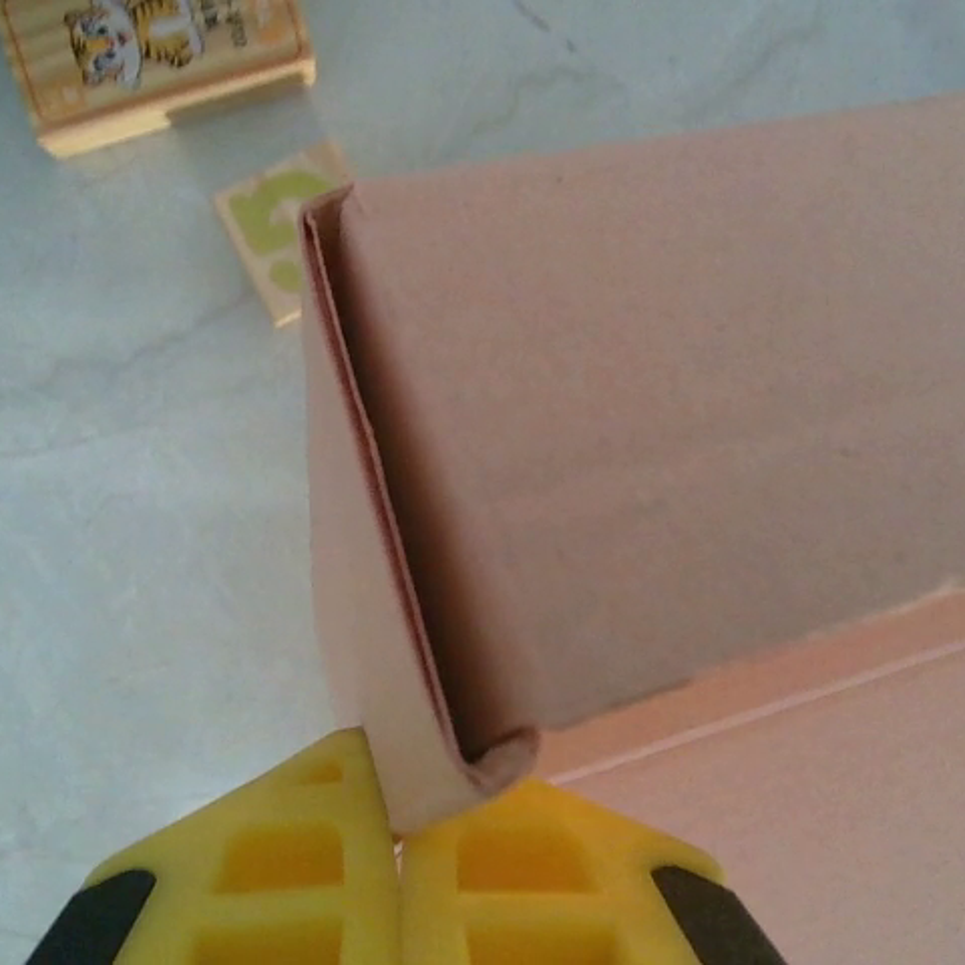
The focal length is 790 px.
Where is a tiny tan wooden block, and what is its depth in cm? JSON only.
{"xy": [105, 69], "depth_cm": 15.9}
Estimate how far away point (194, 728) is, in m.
0.193
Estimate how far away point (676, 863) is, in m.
0.064
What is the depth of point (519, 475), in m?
0.067
